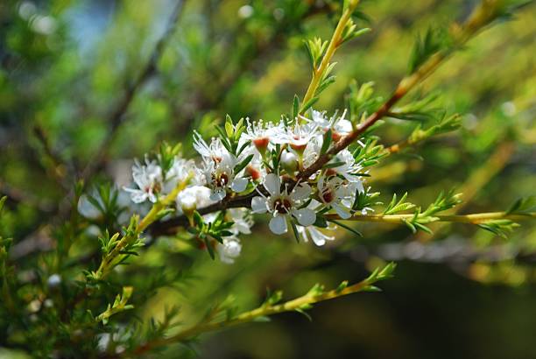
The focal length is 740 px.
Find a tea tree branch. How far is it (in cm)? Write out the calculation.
Position in the image: (276, 308)
Edges: (134, 350), (391, 273)
Apparent span = √((391 − 134)² + (350 − 273)²) = 268 px
True span ≈ 5.0 cm
Distance = focal length × true span ÷ apparent span = 740 × 5.0 ÷ 268 = 13.8 cm
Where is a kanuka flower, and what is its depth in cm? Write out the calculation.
Position in the image: (219, 168)
Edges: (198, 134), (236, 192)
Apparent span = √((236 − 198)² + (192 − 134)²) = 69 px
True span ≈ 1.2 cm
Distance = focal length × true span ÷ apparent span = 740 × 1.2 ÷ 69 = 12.9 cm
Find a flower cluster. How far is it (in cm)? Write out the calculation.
Position in the image: (258, 180)
Edges: (130, 194), (362, 168)
Apparent span = √((362 − 130)² + (194 − 168)²) = 233 px
True span ≈ 3.9 cm
Distance = focal length × true span ÷ apparent span = 740 × 3.9 ÷ 233 = 12.4 cm
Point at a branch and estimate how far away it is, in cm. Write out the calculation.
Position in the image: (438, 217)
Edges: (326, 219), (534, 217)
Apparent span = √((534 − 326)² + (219 − 217)²) = 208 px
True span ≈ 3.5 cm
Distance = focal length × true span ÷ apparent span = 740 × 3.5 ÷ 208 = 12.5 cm
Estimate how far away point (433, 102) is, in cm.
11.6
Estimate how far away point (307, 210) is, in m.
0.123
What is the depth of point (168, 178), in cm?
14.5
